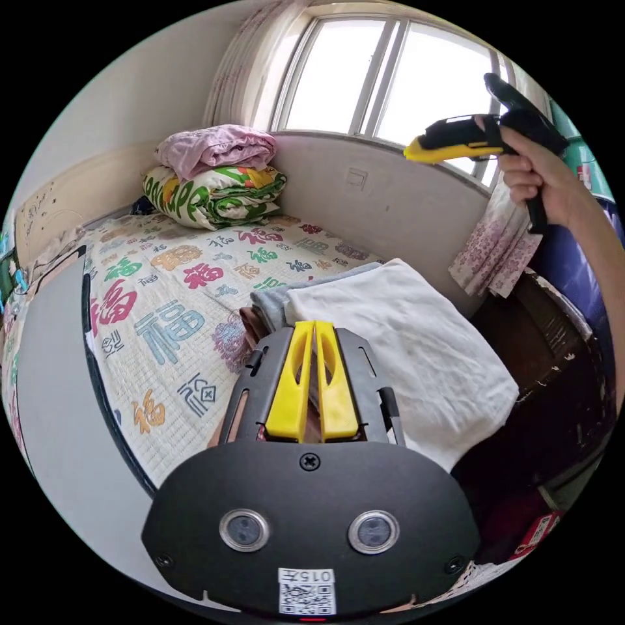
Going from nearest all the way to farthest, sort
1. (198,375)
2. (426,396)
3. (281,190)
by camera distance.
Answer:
(426,396) < (198,375) < (281,190)

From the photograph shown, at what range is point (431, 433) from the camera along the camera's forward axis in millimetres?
332

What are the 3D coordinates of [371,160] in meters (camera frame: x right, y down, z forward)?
(0.438, -1.242, 1.072)

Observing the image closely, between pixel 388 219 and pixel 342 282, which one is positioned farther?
pixel 388 219

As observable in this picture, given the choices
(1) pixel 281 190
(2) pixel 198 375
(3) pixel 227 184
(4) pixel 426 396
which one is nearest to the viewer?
(4) pixel 426 396

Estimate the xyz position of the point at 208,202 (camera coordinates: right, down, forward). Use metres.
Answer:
(-0.787, -0.862, 1.047)

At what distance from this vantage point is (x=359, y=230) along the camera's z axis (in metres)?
1.48

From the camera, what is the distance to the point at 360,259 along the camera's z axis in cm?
137.1

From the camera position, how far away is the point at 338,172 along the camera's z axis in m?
1.26

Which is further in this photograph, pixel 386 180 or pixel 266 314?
pixel 386 180

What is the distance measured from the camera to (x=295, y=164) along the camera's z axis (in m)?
1.36

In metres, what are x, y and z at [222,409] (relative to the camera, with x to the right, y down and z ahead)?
(-0.245, 0.236, 0.418)

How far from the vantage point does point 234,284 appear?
0.80 meters

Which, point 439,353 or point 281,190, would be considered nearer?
point 439,353

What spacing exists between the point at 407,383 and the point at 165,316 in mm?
835

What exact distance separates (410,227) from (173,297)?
1614 millimetres

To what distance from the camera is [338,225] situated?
1556 millimetres

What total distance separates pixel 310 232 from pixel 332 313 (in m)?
1.31

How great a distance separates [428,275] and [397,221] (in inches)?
20.14

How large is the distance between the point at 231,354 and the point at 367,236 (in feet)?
4.73

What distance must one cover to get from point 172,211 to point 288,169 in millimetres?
1137

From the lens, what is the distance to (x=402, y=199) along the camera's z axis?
1146mm

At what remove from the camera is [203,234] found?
1.16 metres
